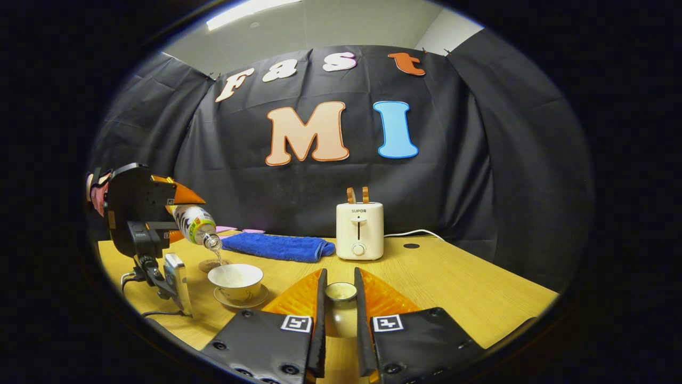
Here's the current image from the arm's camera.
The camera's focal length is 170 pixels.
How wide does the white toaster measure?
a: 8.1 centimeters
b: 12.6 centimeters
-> b
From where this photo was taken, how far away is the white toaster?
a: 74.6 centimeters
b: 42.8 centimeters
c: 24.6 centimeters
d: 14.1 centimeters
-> b
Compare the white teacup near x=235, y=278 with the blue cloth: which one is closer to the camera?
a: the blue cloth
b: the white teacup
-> b
